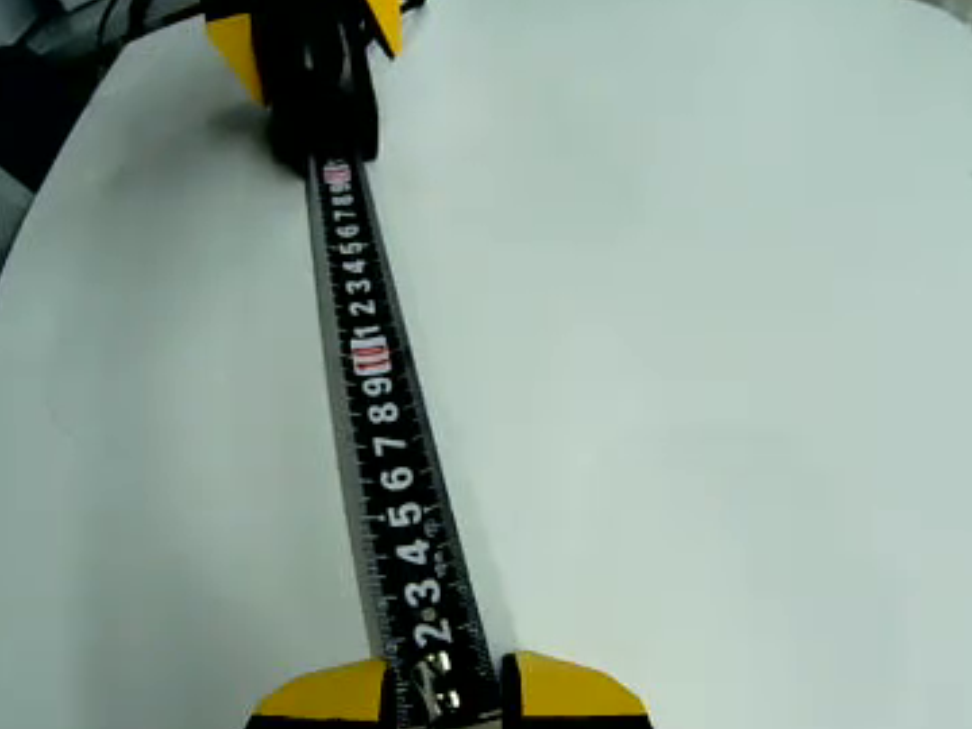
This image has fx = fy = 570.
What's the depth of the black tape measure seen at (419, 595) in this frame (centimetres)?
Around 12.6 centimetres

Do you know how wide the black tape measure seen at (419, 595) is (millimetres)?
Around 25 millimetres

